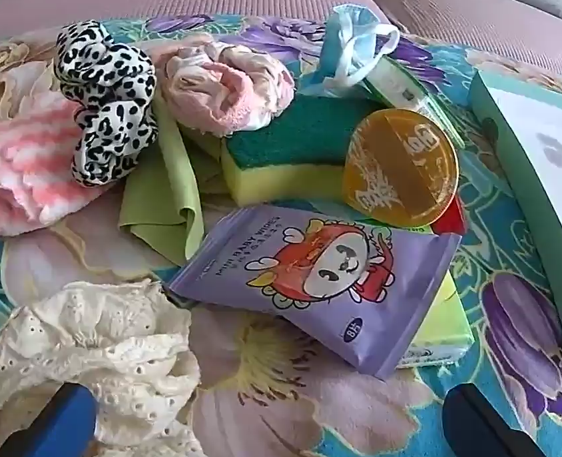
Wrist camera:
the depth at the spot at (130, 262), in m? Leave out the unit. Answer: 0.181
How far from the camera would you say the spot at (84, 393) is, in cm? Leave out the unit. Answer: 9.4
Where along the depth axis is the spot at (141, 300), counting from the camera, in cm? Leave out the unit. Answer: 15.2
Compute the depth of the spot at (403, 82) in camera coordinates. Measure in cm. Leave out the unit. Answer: 20.9
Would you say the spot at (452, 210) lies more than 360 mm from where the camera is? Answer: No.
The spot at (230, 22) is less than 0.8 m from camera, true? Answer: Yes.
